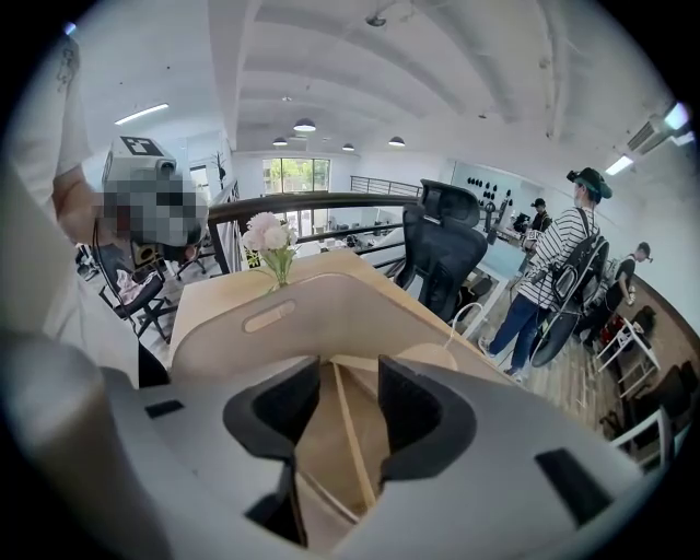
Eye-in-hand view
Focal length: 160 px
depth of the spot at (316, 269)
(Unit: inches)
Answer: about 28.2 in
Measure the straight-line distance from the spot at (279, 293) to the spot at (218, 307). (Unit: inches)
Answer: about 16.7 in
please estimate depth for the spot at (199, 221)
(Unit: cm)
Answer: about 12.1 cm
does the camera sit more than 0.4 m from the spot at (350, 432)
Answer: no
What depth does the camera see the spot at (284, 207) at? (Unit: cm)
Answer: about 72.0 cm
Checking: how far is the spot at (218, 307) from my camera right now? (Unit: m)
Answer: about 0.460 m
